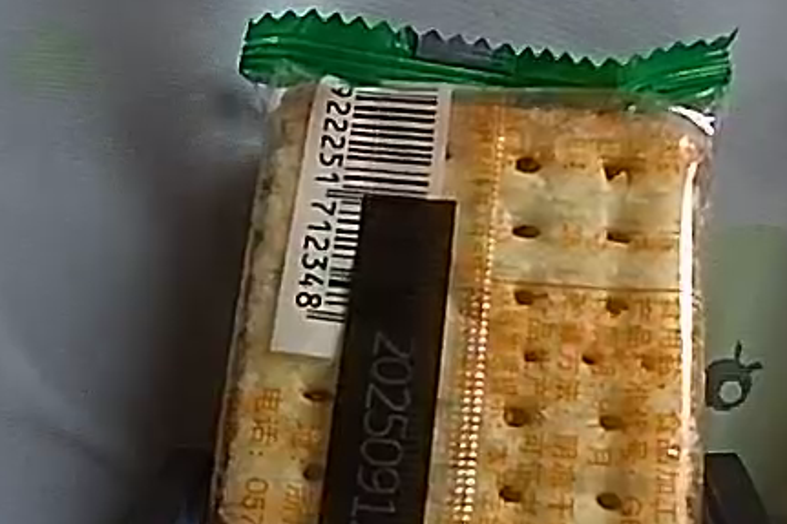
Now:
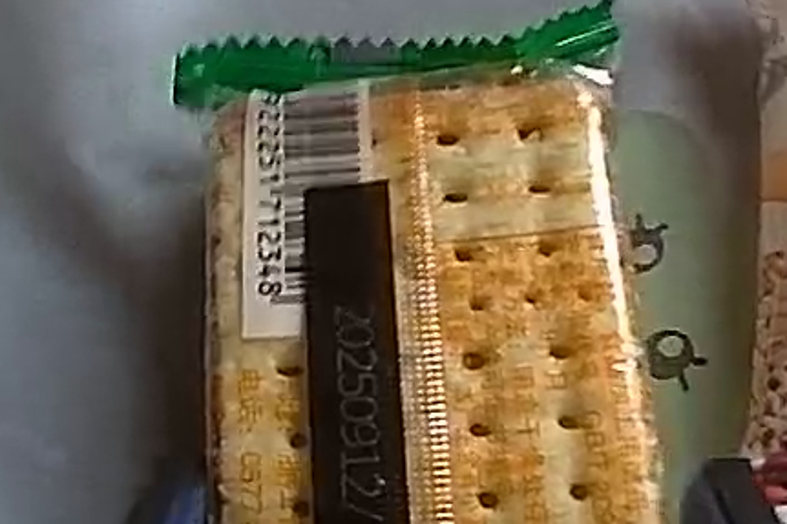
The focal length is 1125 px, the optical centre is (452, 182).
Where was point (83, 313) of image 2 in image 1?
[130, 267]
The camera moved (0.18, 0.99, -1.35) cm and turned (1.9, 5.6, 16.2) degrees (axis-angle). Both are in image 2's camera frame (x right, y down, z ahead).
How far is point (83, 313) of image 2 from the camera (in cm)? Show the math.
Same point in image 1: (130, 267)
Lens distortion: too large to triangulate
Depth ≈ 14.1 cm
